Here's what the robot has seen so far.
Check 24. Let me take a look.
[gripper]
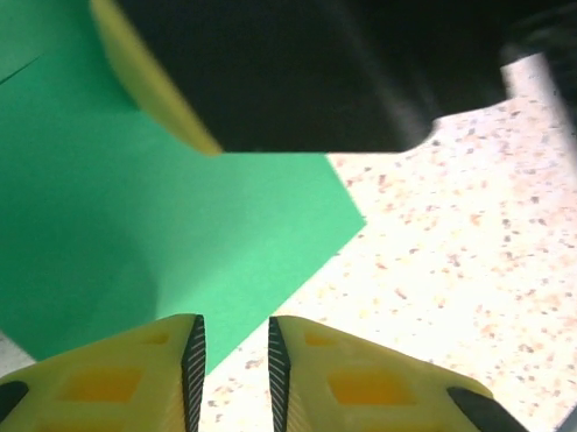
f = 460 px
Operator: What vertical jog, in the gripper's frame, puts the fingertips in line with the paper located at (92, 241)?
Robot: 0.3 inches up
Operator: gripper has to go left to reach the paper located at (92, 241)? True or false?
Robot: true
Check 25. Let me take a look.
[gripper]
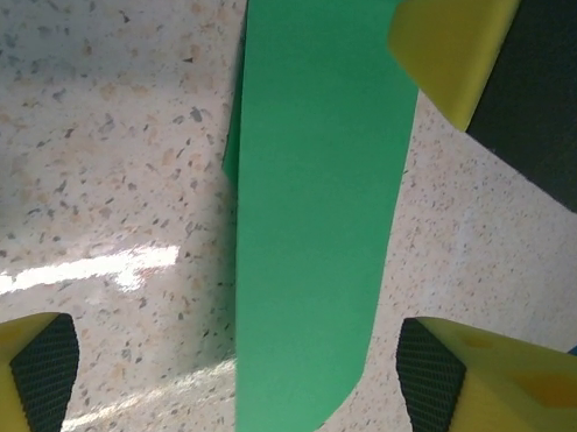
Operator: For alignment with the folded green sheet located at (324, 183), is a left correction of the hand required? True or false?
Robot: false
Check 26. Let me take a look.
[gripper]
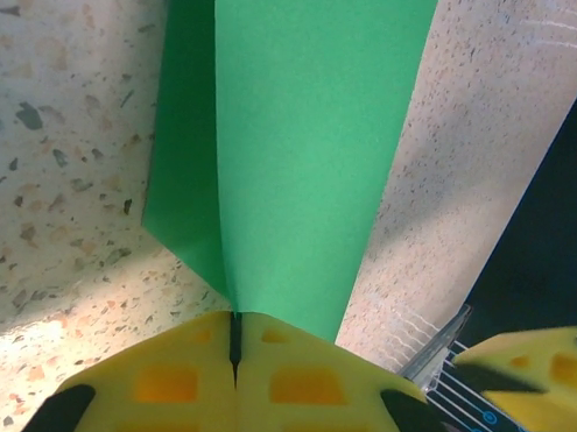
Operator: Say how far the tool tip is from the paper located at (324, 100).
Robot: 2.4 inches
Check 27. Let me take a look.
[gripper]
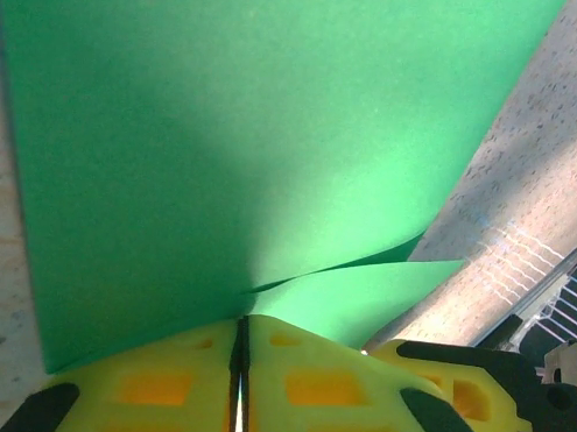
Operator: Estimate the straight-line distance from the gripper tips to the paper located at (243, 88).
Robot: 2.3 inches
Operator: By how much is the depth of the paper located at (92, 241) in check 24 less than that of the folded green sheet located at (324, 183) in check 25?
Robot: 2.5 inches
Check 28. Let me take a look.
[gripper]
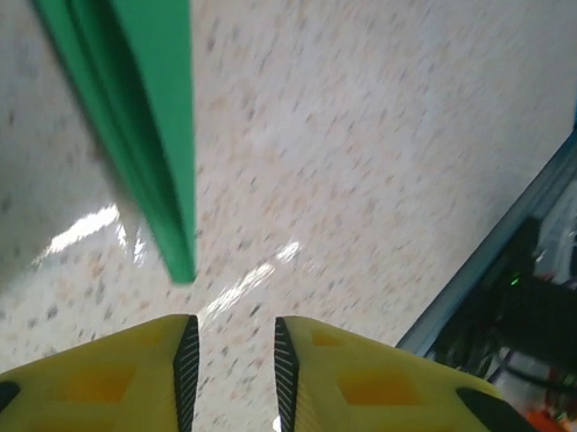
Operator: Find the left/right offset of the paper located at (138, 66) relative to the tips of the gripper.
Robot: 1.0 inches left
